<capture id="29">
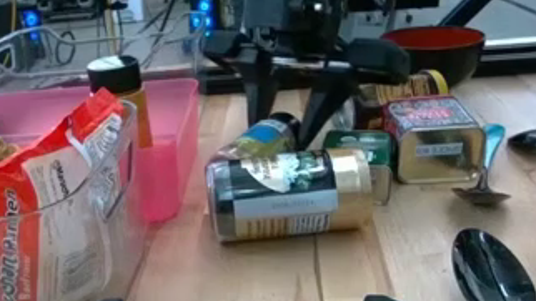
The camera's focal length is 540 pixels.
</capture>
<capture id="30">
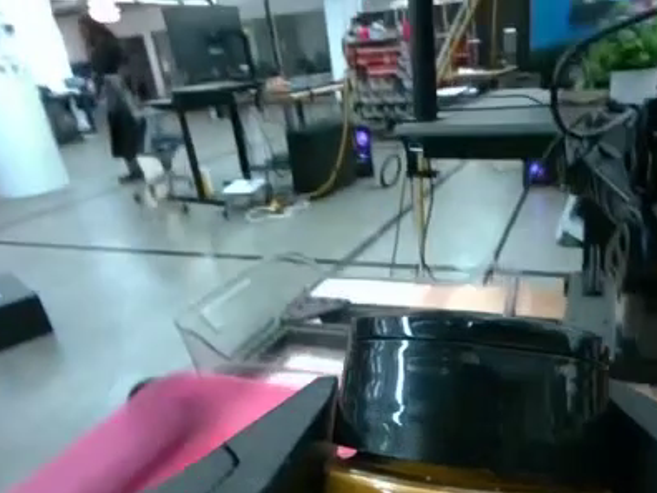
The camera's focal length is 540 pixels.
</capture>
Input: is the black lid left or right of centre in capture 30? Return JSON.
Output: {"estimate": "right"}
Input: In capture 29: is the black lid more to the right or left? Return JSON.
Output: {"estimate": "left"}
